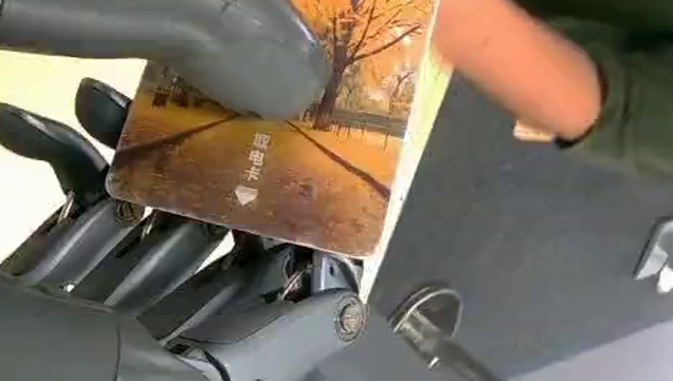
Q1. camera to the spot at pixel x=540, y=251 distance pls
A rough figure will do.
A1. 8 feet

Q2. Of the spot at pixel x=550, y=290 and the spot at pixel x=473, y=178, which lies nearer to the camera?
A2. the spot at pixel x=473, y=178

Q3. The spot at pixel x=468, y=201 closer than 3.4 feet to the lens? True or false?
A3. false

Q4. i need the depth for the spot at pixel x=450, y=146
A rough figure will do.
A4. 6 feet

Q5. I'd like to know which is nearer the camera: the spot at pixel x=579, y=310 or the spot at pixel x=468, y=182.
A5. the spot at pixel x=468, y=182

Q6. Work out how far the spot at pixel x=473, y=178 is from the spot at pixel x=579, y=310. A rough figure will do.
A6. 4 feet

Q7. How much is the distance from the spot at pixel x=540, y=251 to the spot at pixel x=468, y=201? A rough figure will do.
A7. 2 feet

